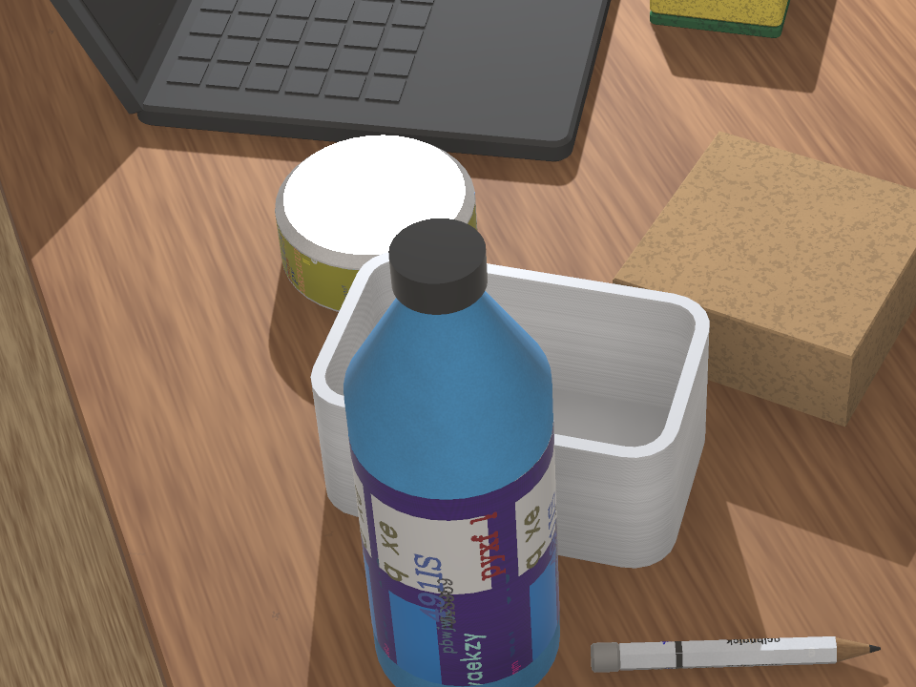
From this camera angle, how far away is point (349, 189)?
95.4 cm

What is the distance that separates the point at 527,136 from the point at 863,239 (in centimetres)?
17.3

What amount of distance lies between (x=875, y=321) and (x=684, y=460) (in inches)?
4.00

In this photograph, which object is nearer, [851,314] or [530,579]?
[530,579]

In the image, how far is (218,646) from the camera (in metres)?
0.83

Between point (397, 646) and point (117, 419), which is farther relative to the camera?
point (117, 419)

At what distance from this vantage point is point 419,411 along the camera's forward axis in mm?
705

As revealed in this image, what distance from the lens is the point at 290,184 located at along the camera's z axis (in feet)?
3.14

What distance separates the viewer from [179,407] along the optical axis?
0.92m

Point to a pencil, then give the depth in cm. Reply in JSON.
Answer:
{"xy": [724, 653], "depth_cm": 80.2}

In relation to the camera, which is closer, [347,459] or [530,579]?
[530,579]

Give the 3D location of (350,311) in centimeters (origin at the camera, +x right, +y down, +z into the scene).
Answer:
(-4.1, -1.2, 86.2)

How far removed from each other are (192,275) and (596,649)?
0.27m

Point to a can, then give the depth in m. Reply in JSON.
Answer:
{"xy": [362, 207], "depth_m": 0.945}

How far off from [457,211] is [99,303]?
159mm

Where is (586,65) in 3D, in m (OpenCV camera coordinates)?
(0.059, -0.129, 1.044)

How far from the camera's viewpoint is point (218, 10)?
42.81 inches

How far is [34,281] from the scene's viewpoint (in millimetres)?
977

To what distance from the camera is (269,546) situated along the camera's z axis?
86.1 centimetres
